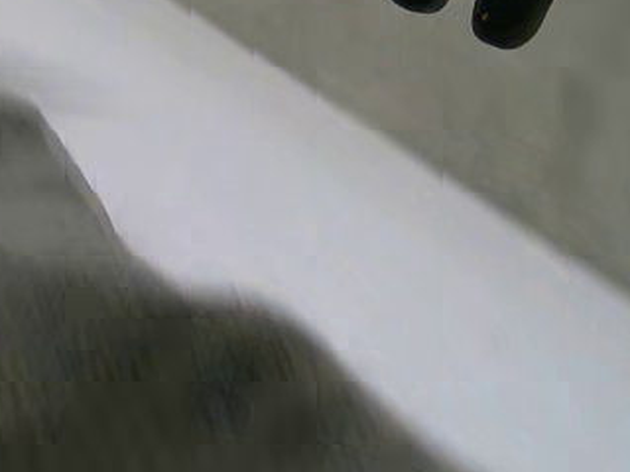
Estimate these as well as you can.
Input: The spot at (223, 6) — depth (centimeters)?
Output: It's roughly 81.8 cm from the lens.
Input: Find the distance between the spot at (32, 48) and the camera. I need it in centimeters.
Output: Maybe 53.7 cm.
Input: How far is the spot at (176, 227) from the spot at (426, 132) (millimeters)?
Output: The distance is about 348 mm.
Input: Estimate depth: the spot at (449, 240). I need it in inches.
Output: The camera is 23.5 in from the spot at (449, 240).
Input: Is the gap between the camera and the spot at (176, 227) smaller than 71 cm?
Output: Yes
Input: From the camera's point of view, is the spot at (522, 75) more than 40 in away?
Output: No
